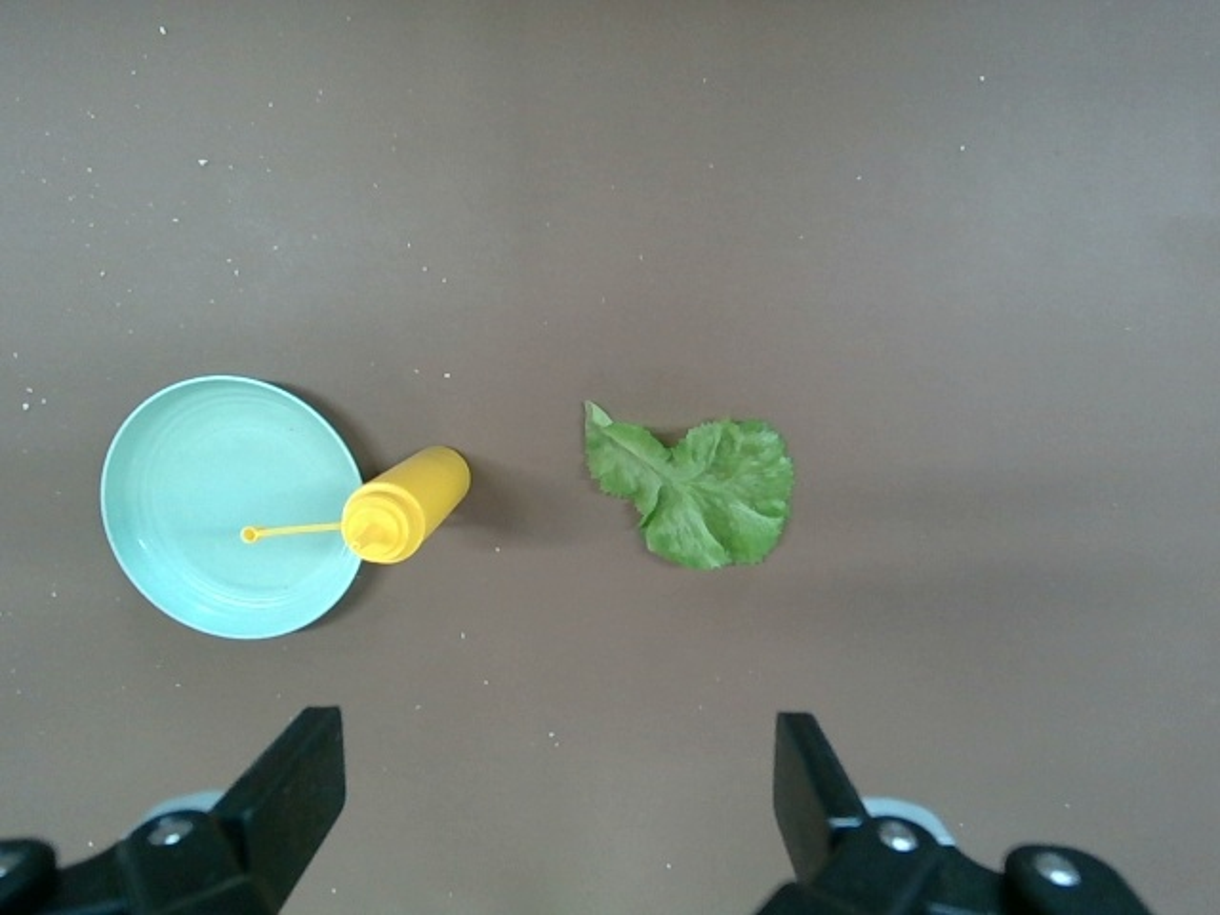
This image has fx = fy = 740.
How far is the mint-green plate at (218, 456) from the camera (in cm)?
55.9
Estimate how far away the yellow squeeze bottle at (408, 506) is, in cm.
42.8
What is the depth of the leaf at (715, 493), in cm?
54.6
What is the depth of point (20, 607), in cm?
58.2
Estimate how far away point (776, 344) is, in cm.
53.2
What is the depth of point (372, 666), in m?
0.583
